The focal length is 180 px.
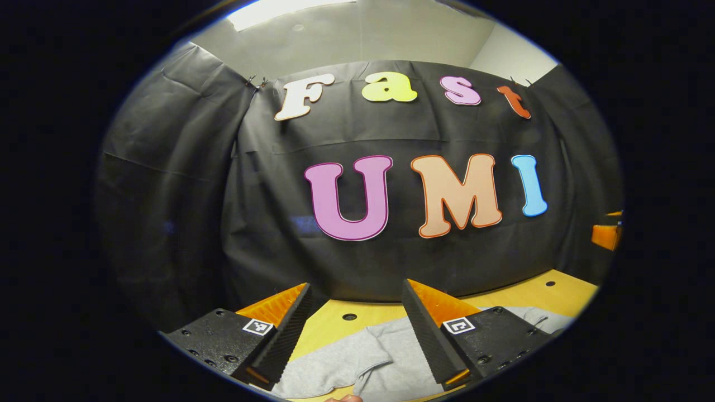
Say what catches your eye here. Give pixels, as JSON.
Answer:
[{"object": "garment", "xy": [357, 363]}, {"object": "table", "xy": [558, 293]}, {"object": "booth wall", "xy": [167, 195]}]

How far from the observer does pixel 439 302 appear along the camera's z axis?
9.6 centimetres

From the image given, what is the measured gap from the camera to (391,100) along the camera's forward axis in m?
0.630

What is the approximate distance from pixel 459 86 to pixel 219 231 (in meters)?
1.361

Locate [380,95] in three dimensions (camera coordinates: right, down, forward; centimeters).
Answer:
(9.8, -53.4, 63.9)

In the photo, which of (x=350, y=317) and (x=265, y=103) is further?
(x=265, y=103)

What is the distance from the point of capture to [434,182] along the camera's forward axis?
1.878 feet

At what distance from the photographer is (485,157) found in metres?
0.548

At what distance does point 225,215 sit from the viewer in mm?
624

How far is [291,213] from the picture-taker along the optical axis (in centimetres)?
64.9

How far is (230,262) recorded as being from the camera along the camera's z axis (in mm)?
597

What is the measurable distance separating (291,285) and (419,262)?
1.672 feet

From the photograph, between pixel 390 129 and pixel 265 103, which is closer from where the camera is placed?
pixel 390 129

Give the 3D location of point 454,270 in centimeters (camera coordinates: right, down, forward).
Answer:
(35.6, 27.6, 54.2)

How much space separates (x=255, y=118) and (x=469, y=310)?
3.447ft

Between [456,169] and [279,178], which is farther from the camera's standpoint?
[279,178]

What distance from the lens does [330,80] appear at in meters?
0.695

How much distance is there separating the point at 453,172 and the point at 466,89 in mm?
552
